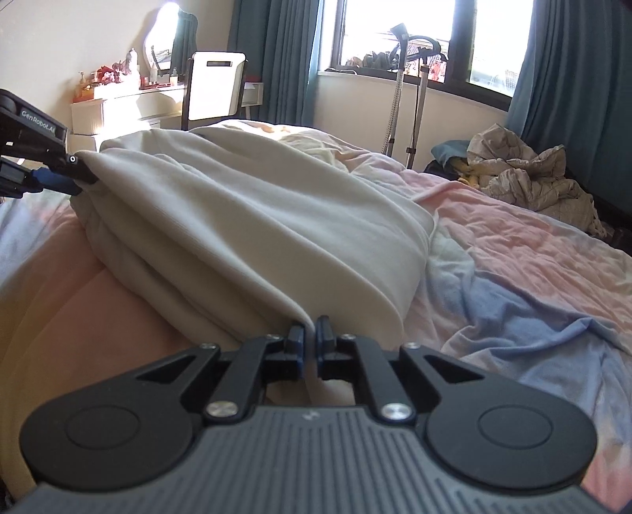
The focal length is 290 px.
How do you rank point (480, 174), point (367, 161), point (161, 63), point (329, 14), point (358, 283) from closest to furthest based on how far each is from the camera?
point (358, 283) < point (367, 161) < point (480, 174) < point (161, 63) < point (329, 14)

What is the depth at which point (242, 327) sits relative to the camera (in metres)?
0.139

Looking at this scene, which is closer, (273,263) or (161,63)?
(273,263)

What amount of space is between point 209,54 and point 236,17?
0.892m

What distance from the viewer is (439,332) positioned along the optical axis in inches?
9.03

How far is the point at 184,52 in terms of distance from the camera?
1352 millimetres

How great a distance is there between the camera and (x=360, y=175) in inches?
17.93

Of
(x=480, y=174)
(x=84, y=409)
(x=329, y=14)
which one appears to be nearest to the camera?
(x=84, y=409)

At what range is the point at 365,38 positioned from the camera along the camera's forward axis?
155.9cm

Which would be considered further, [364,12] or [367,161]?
[364,12]

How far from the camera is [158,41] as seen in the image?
115.4 cm

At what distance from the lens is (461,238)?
0.372 meters

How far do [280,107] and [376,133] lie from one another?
64.4 centimetres

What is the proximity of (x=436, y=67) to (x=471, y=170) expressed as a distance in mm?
803

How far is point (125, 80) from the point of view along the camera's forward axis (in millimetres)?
964

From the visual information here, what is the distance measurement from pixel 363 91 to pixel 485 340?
170.2cm

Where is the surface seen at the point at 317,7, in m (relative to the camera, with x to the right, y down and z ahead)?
(0.048, -1.478, 1.306)

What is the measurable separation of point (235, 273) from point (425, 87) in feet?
4.388

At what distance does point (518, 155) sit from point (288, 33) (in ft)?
4.915

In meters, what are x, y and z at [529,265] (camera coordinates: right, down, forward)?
(0.313, 0.015, 0.333)

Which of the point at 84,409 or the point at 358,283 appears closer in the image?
the point at 84,409

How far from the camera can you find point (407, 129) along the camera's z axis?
151.4cm

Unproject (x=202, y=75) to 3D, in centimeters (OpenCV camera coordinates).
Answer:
(-48.3, -81.1, 110.0)
